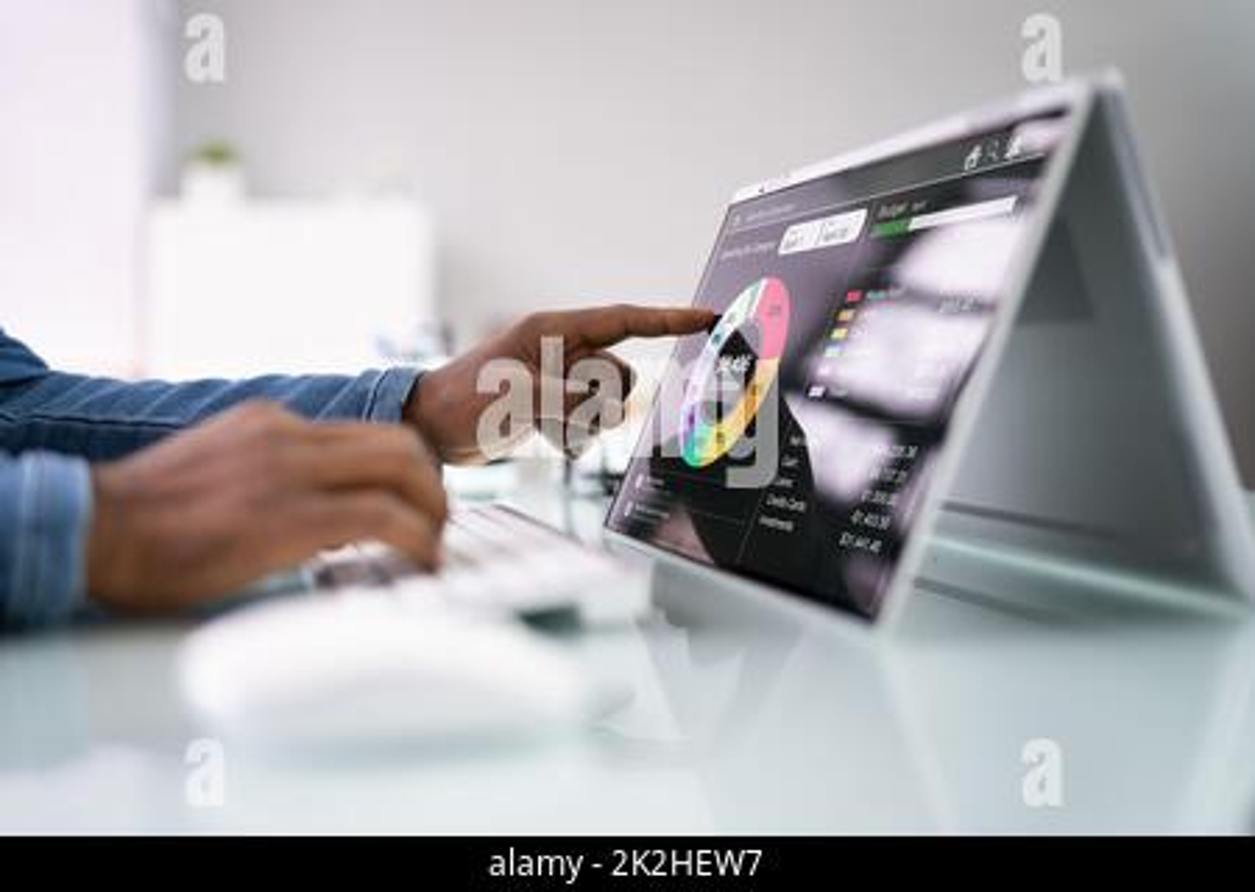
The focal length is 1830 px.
Query: Please tell me whether the laptop screen or the white computer mouse is farther from the camera.
Result: The laptop screen
Query: Work out how long the white computer mouse is. Give it in millimeters.
Result: 113 millimetres
